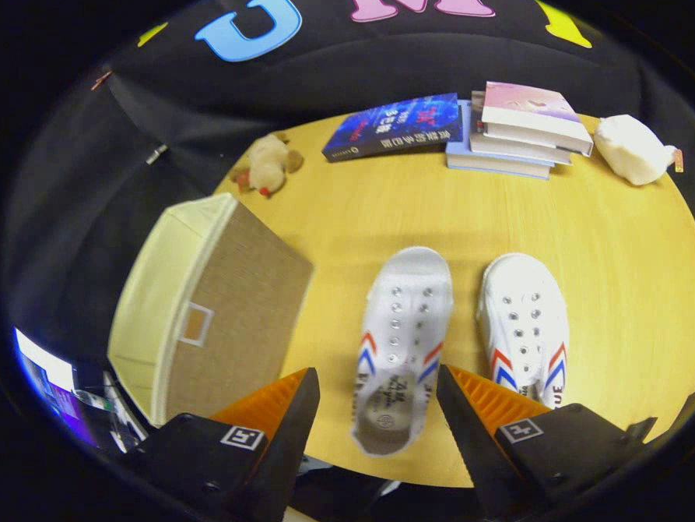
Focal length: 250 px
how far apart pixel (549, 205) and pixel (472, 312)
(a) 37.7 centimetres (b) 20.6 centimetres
b
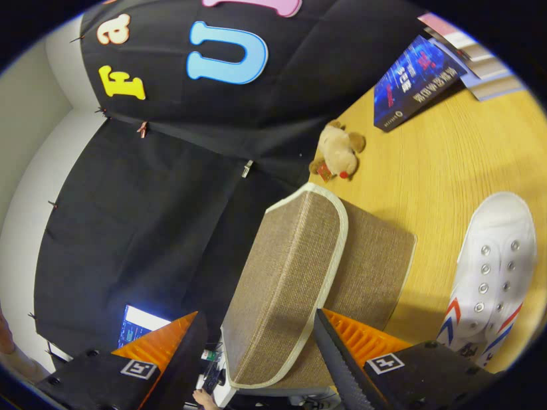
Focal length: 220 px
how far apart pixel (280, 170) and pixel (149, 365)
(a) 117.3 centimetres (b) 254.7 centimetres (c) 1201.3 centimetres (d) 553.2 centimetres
a
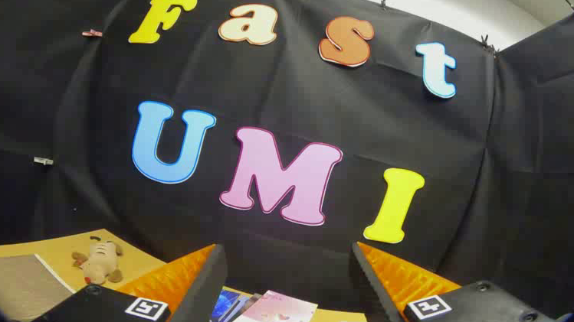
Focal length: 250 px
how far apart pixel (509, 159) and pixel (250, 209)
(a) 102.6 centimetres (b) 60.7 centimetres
a
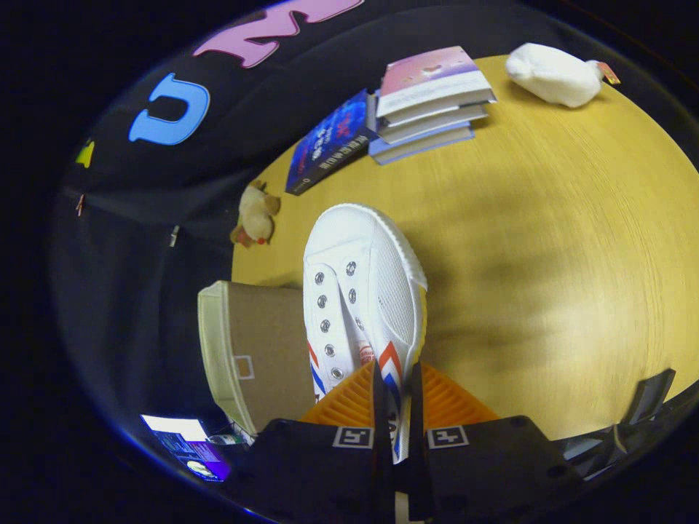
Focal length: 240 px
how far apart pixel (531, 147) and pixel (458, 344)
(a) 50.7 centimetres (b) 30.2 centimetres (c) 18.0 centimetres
b
